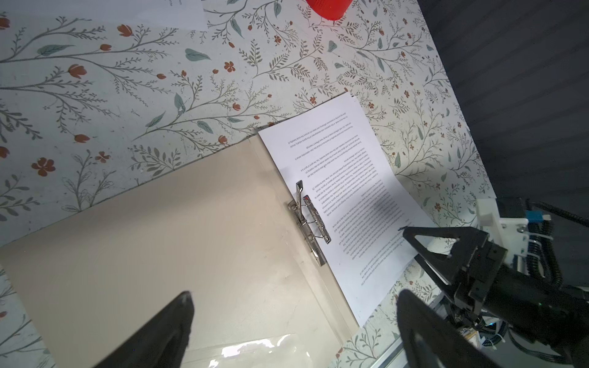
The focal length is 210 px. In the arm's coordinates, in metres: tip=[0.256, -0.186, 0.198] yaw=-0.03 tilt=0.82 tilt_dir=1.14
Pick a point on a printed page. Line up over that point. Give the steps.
Printed page: at (324, 147)
Spot straight below the gripper: (234, 267)
Error right in the picture ≈ 0.133 m
Error up in the picture ≈ 0.172 m
Picture right, in the arm's axes = (cos(yaw), sin(yaw)) = (cos(-0.03), sin(-0.03)) = (1.000, -0.030)
Picture up, in the arm's axes = (-sin(yaw), cos(yaw)) = (0.030, 1.000)
Move = error right × picture right + error up × picture up = 0.133 × (1.000, -0.030) + 0.172 × (0.030, 1.000) = (0.138, 0.168) m
New position = tip + move = (0.256, -0.186) + (0.138, 0.168) = (0.394, -0.018) m
Distance to move = √(0.138² + 0.168²) = 0.217 m
Lined up to begin with (within 0.02 m)? 0.217 ≥ 0.02, so no
